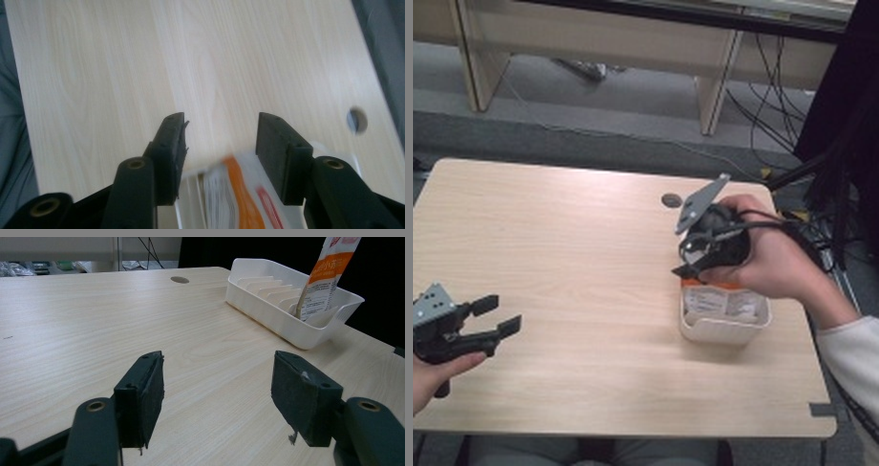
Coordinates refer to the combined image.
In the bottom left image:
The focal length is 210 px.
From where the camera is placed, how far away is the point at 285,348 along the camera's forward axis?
0.366m

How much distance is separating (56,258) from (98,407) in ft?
5.276

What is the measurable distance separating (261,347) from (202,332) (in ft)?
0.345

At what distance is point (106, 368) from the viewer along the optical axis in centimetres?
25.2

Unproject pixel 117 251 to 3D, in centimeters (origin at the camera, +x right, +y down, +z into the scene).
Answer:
(-62.1, -73.5, 151.4)

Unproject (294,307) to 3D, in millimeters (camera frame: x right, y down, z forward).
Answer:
(167, -81, 375)

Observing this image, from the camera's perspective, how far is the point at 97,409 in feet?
0.208

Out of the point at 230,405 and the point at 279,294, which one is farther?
the point at 279,294

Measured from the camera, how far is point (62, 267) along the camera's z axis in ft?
6.081

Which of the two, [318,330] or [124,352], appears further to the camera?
[318,330]

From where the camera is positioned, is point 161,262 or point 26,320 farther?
point 161,262

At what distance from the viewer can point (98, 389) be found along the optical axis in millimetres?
224

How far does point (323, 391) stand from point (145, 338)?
27.7 centimetres

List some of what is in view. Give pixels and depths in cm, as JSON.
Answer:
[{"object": "orange-and-white packet", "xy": [330, 275], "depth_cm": 34.1}]

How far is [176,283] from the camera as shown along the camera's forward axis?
528 mm

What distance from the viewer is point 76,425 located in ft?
0.184

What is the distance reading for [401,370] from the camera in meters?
0.386

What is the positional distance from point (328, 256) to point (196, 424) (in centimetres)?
31.9
